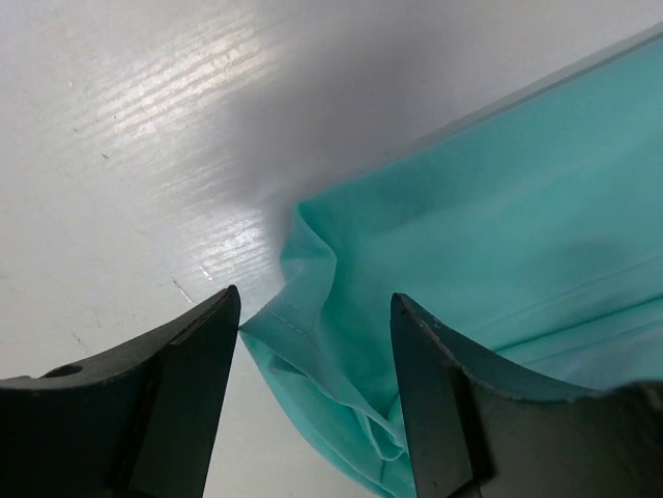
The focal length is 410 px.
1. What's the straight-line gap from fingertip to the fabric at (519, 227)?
10.6 cm.
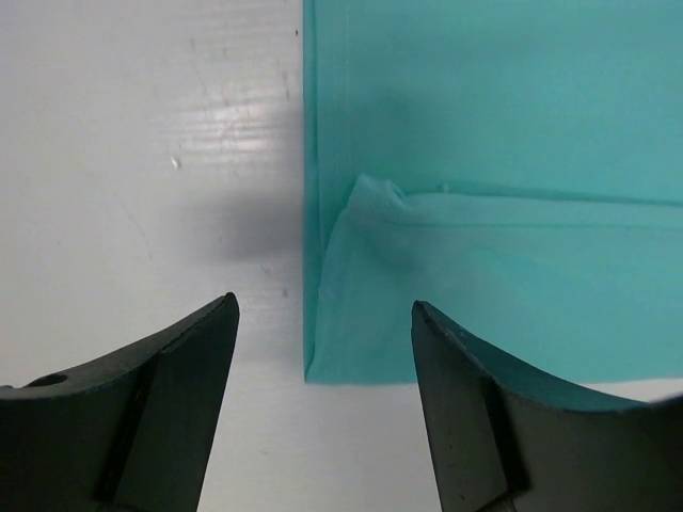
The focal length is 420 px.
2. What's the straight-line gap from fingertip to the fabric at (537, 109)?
14.6 cm.
